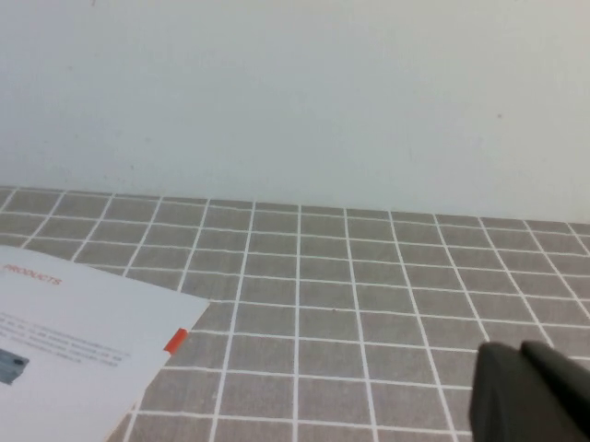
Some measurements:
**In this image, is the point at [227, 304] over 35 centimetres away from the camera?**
yep

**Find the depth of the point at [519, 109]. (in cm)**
It's about 54.9 centimetres away.

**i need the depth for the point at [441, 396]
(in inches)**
It's 14.9 inches away.

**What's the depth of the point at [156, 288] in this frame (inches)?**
Approximately 17.9 inches.

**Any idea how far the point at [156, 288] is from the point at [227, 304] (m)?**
About 0.060 metres, straight-line.

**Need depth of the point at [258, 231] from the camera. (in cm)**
I'd say 55.3 centimetres.

